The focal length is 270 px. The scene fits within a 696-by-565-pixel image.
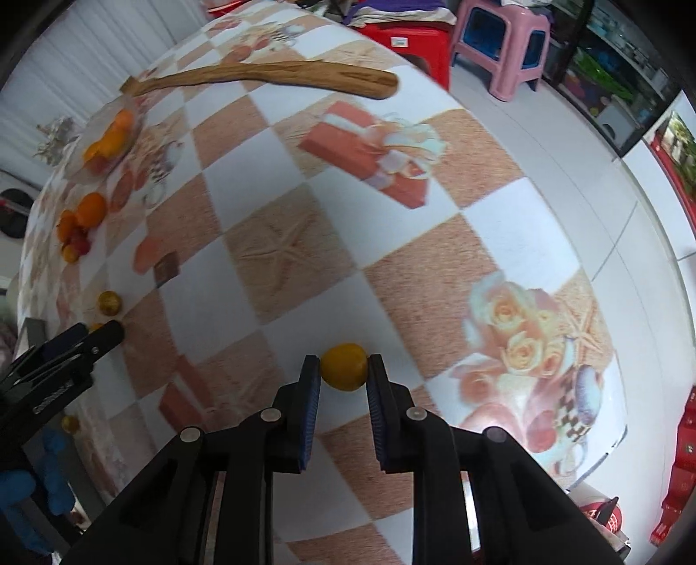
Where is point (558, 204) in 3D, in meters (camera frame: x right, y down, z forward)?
(0.732, -0.312, 0.639)

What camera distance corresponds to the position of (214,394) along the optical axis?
0.140 meters

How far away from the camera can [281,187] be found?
0.154 meters

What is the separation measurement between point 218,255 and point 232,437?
4.67 inches

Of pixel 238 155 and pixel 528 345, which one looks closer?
pixel 528 345

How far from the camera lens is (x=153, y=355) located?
0.151 metres

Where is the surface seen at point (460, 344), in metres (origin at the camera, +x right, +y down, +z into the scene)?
(0.059, 0.024, 0.122)

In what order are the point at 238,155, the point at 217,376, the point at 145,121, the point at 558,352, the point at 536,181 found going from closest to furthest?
the point at 558,352 < the point at 217,376 < the point at 238,155 < the point at 145,121 < the point at 536,181

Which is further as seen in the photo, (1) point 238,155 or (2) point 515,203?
(1) point 238,155

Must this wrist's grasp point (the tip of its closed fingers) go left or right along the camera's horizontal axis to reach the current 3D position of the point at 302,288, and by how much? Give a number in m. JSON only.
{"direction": "left", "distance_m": 0.022}

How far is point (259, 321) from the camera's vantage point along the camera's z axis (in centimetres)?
14.2

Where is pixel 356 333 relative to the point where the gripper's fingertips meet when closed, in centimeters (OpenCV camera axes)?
(0.6, -1.8, 0.4)

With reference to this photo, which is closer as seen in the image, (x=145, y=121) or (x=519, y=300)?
(x=519, y=300)

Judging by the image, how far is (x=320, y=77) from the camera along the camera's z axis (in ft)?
0.504

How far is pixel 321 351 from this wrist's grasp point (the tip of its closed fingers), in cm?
1.5

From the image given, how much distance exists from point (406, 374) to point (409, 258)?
0.059m

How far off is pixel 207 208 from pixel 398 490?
0.695ft

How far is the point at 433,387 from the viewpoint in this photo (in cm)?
12.2

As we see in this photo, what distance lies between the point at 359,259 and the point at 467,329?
66mm

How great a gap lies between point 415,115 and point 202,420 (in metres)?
0.241

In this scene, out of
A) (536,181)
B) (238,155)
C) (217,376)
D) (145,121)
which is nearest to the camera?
(217,376)

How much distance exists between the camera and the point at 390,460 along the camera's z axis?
0.200ft

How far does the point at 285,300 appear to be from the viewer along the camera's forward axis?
0.142 m

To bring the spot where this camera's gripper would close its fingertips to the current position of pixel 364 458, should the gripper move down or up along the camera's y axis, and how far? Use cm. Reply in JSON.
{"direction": "down", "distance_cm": 4.9}

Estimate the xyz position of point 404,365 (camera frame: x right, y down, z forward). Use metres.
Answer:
(0.031, 0.034, 0.127)

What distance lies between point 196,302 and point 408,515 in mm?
181

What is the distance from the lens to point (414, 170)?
0.459 feet
